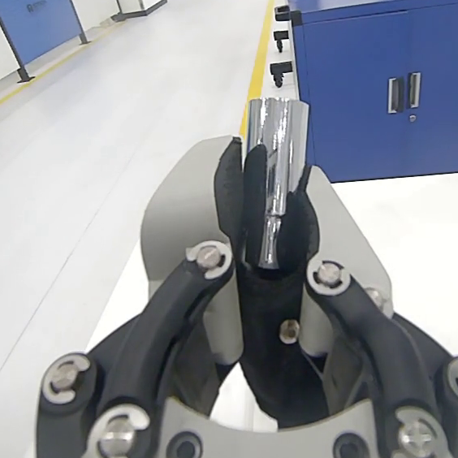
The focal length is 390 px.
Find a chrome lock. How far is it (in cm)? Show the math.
Location: (281, 131)
Endpoints: (269, 267), (279, 97)
Size in pixels = √((279 - 269)² + (267 - 97)²) = 170 px
Physical size ≈ 5.0 cm
Depth = focal length · physical size / size in pixels = 390 · 5.0 / 170 = 11.5 cm
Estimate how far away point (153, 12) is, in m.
6.131
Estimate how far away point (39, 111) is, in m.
3.136
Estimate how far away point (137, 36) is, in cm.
496.8
